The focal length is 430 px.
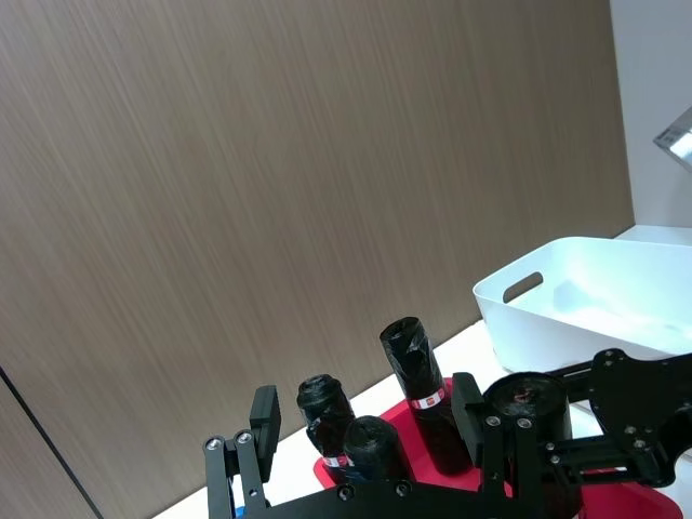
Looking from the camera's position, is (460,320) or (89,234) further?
(460,320)

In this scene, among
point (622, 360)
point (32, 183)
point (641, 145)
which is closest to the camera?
point (622, 360)

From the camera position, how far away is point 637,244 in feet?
1.716

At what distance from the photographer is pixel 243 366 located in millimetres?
531

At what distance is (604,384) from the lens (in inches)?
9.71

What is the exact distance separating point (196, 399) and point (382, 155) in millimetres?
390

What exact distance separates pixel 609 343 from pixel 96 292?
508 millimetres

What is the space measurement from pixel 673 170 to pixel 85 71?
89.3 centimetres

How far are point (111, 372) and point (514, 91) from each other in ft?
2.214

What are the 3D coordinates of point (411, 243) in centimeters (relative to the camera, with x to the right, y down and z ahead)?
(9.2, -1.5, 61.7)

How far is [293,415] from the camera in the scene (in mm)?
568

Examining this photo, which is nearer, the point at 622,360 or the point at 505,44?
the point at 622,360

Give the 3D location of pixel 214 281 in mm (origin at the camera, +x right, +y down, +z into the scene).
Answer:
(-157, 33, 504)

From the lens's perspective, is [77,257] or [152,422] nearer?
[77,257]

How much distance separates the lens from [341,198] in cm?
56.1

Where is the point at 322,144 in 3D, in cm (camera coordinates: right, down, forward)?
(-3.1, -13.9, 54.1)

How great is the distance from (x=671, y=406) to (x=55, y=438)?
1.785 feet

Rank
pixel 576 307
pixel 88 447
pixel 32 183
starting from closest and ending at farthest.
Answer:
pixel 32 183 < pixel 88 447 < pixel 576 307

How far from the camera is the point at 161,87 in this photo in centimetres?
45.5

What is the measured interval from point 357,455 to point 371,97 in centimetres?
44.4

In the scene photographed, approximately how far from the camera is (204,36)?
1.532 ft

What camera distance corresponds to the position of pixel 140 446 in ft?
1.598

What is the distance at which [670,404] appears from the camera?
0.720 ft
